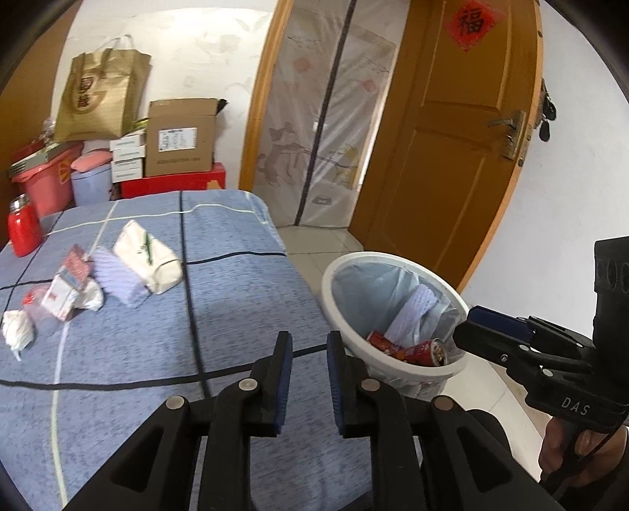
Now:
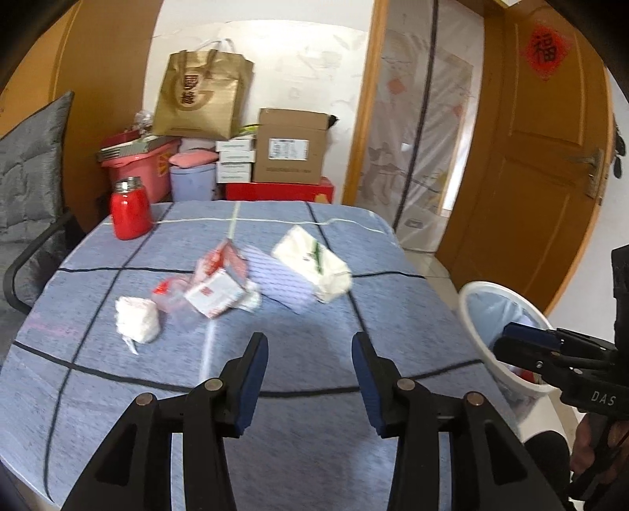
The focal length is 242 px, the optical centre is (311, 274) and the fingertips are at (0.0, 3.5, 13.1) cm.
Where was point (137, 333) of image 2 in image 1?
[15, 342]
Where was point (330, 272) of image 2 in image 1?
[158, 262]
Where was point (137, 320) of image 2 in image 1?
[13, 331]
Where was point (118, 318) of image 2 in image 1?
[4, 331]
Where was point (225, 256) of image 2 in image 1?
[66, 261]
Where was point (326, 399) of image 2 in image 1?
[142, 391]
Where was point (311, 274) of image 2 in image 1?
[142, 266]
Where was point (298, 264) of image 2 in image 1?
[132, 259]
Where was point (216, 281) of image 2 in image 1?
[55, 286]
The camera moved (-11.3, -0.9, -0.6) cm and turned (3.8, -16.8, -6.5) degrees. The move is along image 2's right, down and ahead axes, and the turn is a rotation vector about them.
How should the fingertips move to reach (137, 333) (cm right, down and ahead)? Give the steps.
Same point in image 1: (15, 342)
Lens distortion: too large to triangulate
Depth ≈ 17.2 cm
Right of the camera ≈ -15.8 cm
Down from the camera ≈ 5.3 cm
From the fingertips = (right, down, depth) - fingertips = (-15.8, 5.3, 17.2) - (0.0, 3.5, 13.1) = (-15.8, 1.8, 4.1) cm
Would closing now pinch that exact spot? no
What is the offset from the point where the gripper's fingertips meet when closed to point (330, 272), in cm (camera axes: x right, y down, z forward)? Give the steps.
Same point in image 1: (158, 262)
Lens distortion: too large to triangulate
Depth ≈ 26.6 cm
Right of the camera = (x - centre x) × depth / focal length = (330 - 311) × 26.6 / 242 = 2.1 cm
Down from the camera = (y - centre y) × depth / focal length = (272 - 274) × 26.6 / 242 = -0.2 cm
From the fingertips = (right, down, depth) - fingertips = (2.1, -0.2, 26.6) - (0.0, 3.5, 13.1) = (2.1, -3.7, 13.5) cm
Would closing now pinch that exact spot? no
